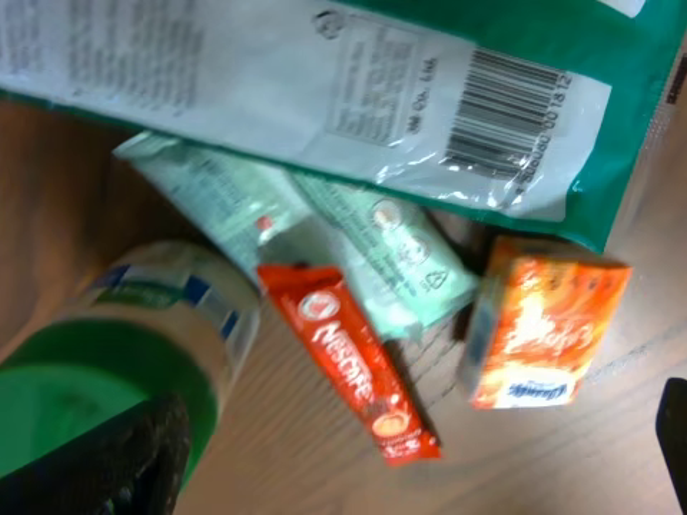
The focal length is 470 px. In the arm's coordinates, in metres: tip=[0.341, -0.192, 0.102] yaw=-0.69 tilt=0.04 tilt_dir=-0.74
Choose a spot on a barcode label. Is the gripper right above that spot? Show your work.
Barcode label: at (505, 115)
Where the gripper would land: (405, 246)
Offset right in the picture: about 0.033 m
Offset up in the picture: about 0.050 m
Picture right, in the arm's axes = (cos(yaw), sin(yaw)) = (cos(-0.69), sin(-0.69)) = (0.771, -0.637)
Picture up, in the arm's axes = (-sin(yaw), cos(yaw)) = (0.637, 0.771)
Move = offset right * picture right + offset up * picture up = 0.033 * (0.771, -0.637) + 0.050 * (0.637, 0.771) = (0.057, 0.018) m
New position = tip + move = (0.341, -0.192) + (0.057, 0.018) = (0.398, -0.174) m
Distance to move = sqrt(0.057^2 + 0.018^2) = 0.060 m
Lined up (within 0.02 m)? 0.060 >= 0.02, so no
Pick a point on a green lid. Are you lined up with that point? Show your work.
Green lid: at (92, 365)
Where the gripper would land: (405, 246)
Offset right in the picture: about -0.091 m
Offset up in the picture: about -0.011 m
Picture right, in the arm's axes = (cos(yaw), sin(yaw)) = (cos(-0.69), sin(-0.69)) = (0.771, -0.637)
Picture up, in the arm's axes = (-sin(yaw), cos(yaw)) = (0.637, 0.771)
Move = offset right * picture right + offset up * picture up = -0.091 * (0.771, -0.637) + (-0.011) * (0.637, 0.771) = (-0.077, 0.049) m
New position = tip + move = (0.341, -0.192) + (-0.077, 0.049) = (0.264, -0.143) m
Distance to move = sqrt((-0.077)^2 + 0.049^2) = 0.091 m
Lined up (within 0.02 m)? 0.091 >= 0.02, so no
